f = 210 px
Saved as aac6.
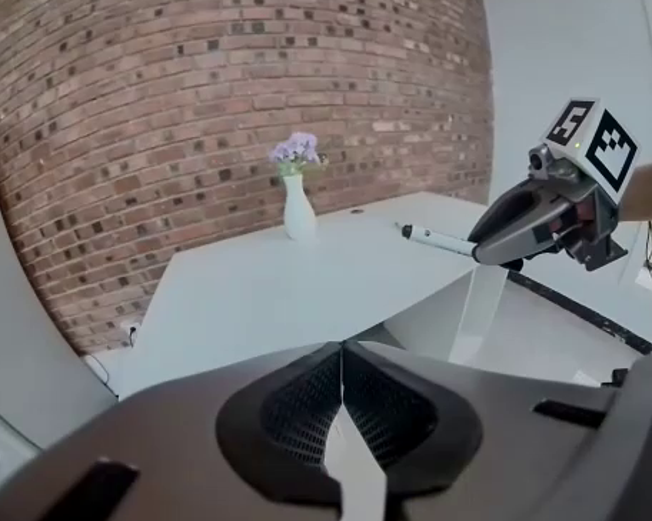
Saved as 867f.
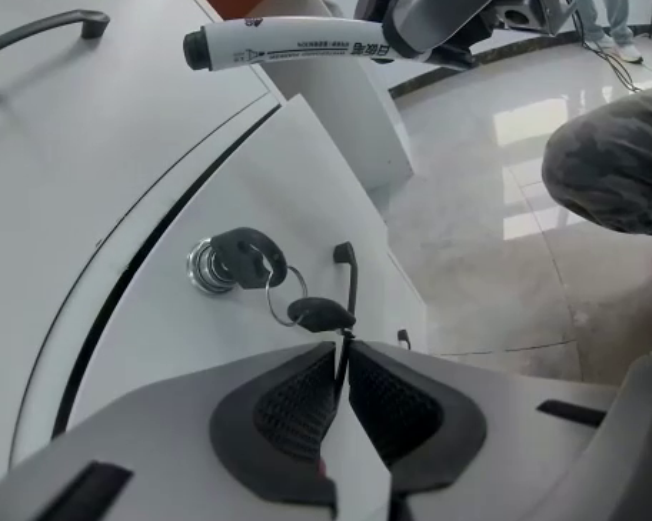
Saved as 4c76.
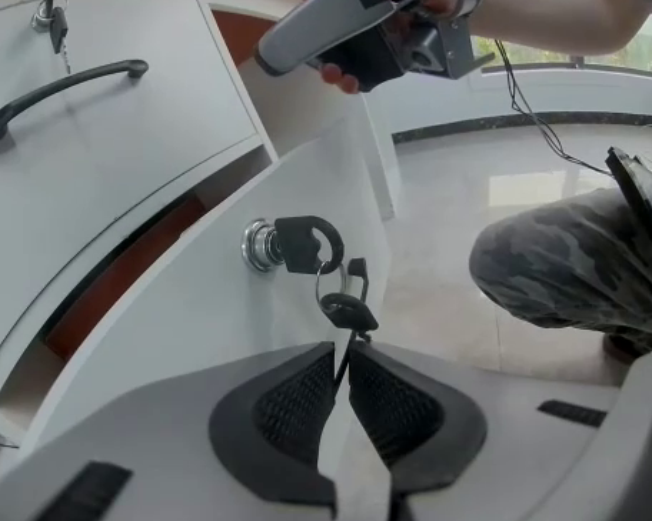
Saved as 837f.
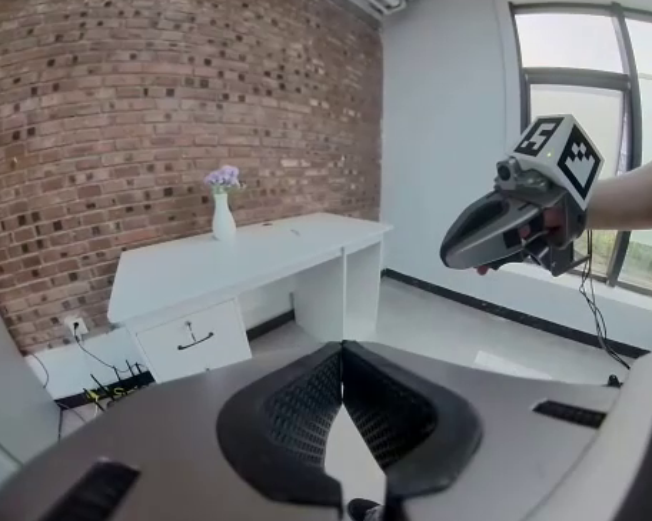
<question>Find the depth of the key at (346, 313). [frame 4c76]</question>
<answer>approximately 10.8 centimetres</answer>
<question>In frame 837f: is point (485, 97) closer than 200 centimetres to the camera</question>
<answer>yes</answer>
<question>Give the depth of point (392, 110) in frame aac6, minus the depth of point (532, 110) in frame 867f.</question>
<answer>35.2 centimetres</answer>
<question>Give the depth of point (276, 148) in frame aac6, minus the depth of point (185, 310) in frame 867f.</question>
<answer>50.6 centimetres</answer>
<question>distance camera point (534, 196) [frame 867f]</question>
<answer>approximately 38.1 centimetres</answer>
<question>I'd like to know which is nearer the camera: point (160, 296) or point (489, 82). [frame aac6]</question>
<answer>point (160, 296)</answer>
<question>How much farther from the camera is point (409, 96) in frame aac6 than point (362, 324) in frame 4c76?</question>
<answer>72.9 centimetres</answer>
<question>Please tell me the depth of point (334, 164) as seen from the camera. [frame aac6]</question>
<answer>approximately 87.6 centimetres</answer>
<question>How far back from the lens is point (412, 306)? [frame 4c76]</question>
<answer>approximately 51.0 centimetres</answer>
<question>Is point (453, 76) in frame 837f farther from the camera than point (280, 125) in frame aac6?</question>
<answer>yes</answer>
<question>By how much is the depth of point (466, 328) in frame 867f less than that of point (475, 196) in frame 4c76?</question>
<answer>33.3 centimetres</answer>
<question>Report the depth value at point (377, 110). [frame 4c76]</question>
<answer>approximately 78.1 centimetres</answer>
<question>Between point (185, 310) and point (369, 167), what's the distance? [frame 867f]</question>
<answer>approximately 78.8 centimetres</answer>
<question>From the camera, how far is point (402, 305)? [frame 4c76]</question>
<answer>approximately 52.4 centimetres</answer>
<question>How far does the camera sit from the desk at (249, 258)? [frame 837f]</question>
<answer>approximately 81.6 centimetres</answer>
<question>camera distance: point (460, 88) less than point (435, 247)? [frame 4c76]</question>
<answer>no</answer>
